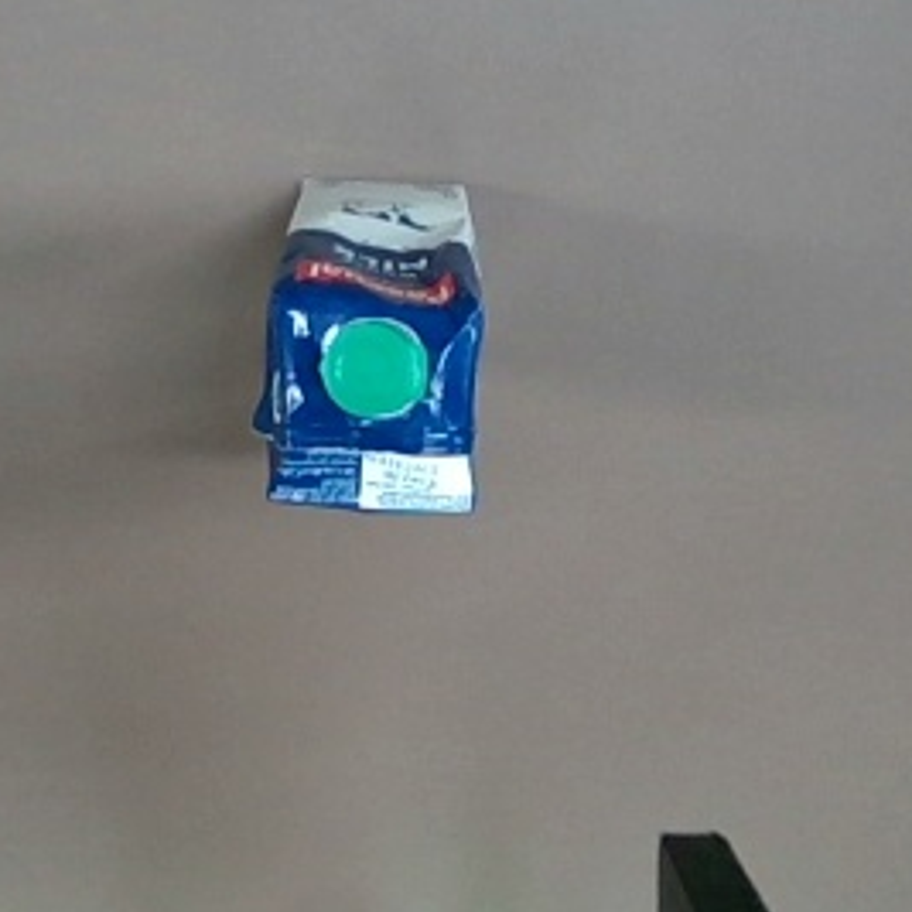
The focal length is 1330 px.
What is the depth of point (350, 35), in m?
0.592
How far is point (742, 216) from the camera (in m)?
0.614
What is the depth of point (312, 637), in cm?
67.5
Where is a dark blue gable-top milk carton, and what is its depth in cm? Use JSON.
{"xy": [374, 322], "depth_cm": 42.9}
